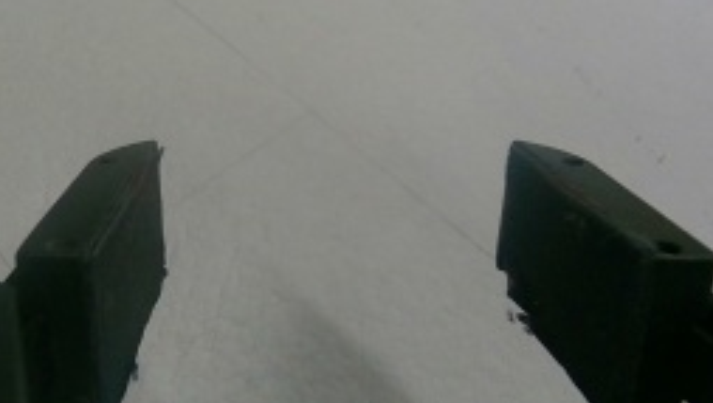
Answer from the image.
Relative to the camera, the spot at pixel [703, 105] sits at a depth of 21.7 centimetres.
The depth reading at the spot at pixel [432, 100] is 19.5 centimetres.
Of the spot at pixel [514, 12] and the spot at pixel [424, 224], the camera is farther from the spot at pixel [514, 12].
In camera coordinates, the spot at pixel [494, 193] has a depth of 17.8 centimetres.
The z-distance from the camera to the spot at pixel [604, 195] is 8.4 centimetres.
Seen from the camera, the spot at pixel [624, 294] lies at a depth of 7.5 centimetres.
